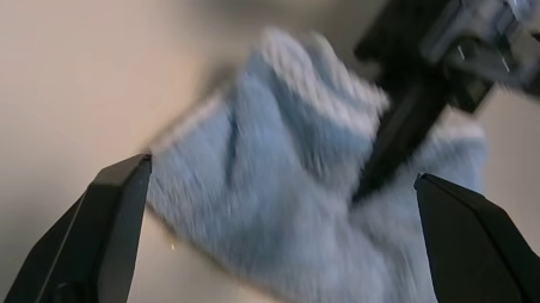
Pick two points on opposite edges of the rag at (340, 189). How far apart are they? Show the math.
Actual size: about 9.1 cm
Endpoints: (280, 298), (379, 121)
Size in pixels = sqrt((379 - 280)^2 + (298 - 121)^2) = 203 px
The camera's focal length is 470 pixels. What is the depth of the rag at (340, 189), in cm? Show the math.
Distance = focal length * actual size / size in pixels = 470 * 9.1 / 203 = 21.1 cm
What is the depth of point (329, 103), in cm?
20.7
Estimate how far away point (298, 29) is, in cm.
27.0
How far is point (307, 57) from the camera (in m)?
0.212
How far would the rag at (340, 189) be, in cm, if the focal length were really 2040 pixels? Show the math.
Distance = focal length * actual size / size in pixels = 2040 * 9.1 / 203 = 91.4 cm
